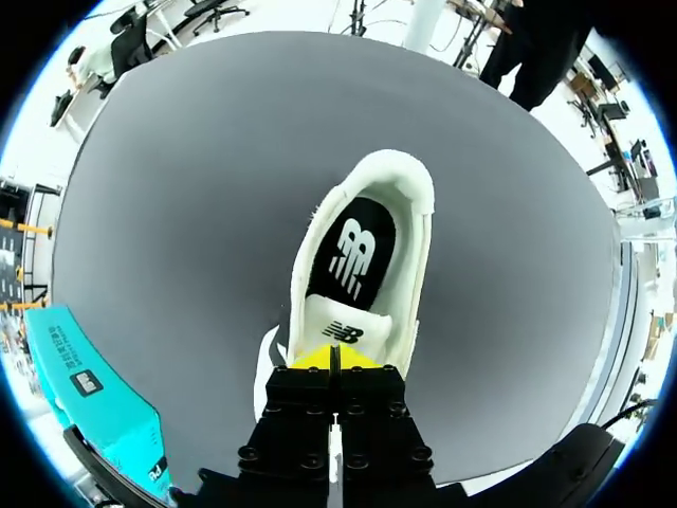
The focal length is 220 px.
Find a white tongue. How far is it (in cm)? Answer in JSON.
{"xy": [332, 322], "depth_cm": 12.2}
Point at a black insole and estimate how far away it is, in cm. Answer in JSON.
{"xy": [353, 256], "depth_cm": 17.1}
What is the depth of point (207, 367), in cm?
20.9
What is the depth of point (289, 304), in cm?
21.4
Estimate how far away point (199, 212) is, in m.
0.220
